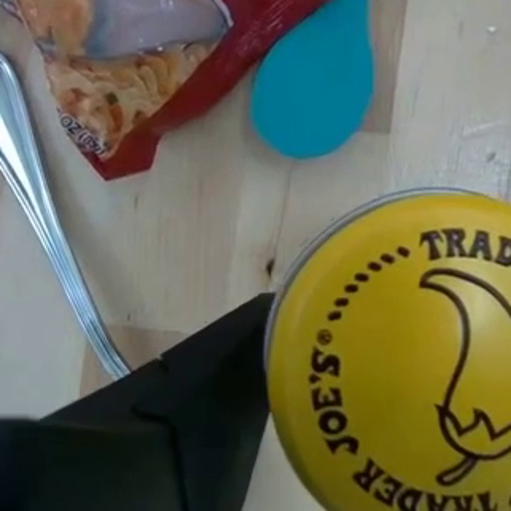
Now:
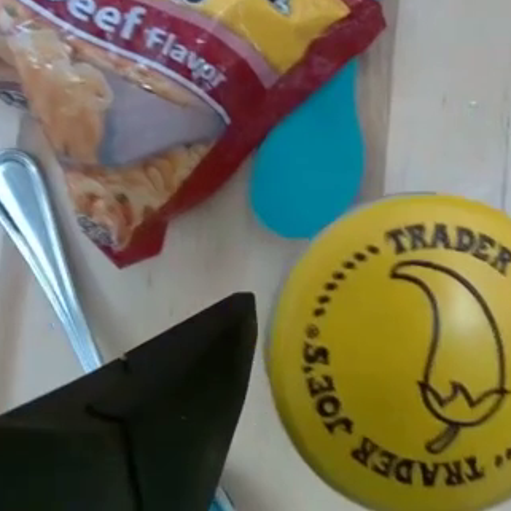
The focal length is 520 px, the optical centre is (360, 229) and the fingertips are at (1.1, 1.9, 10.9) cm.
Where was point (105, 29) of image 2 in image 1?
out of view
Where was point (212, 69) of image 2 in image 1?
out of view
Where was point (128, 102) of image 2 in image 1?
out of view
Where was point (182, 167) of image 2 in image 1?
[178, 71]
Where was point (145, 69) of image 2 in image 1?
out of view
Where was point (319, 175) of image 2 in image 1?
[326, 93]
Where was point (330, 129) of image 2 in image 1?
[340, 45]
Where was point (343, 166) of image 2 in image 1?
[351, 87]
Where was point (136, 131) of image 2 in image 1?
[129, 20]
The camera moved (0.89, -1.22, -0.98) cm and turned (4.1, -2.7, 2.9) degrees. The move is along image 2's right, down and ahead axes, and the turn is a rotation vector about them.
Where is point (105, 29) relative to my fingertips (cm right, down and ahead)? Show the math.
In image 1: out of view, so can't triangulate
Depth ≈ 13.7 cm
Right of the camera = (x - centre x) × depth / focal length = (105 - 360) × 13.7 / 520 = -6.7 cm
Down from the camera = (y - centre y) × depth / focal length = (29 - 229) × 13.7 / 520 = -5.3 cm
From the fingertips = (right, down, depth) - fingertips = (-6.7, -5.3, 13.7) - (1.1, 1.9, 10.9) = (-7.8, -7.2, 2.8) cm
Between the fingers? no
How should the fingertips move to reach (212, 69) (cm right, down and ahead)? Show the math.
In image 1: out of view, so can't triangulate
Depth ≈ 14.7 cm
Right of the camera = (x - centre x) × depth / focal length = (212 - 360) × 14.7 / 520 = -4.2 cm
Down from the camera = (y - centre y) × depth / focal length = (69 - 229) × 14.7 / 520 = -4.5 cm
From the fingertips = (right, down, depth) - fingertips = (-4.2, -4.5, 14.7) - (1.1, 1.9, 10.9) = (-5.3, -6.4, 3.8) cm
Between the fingers? no
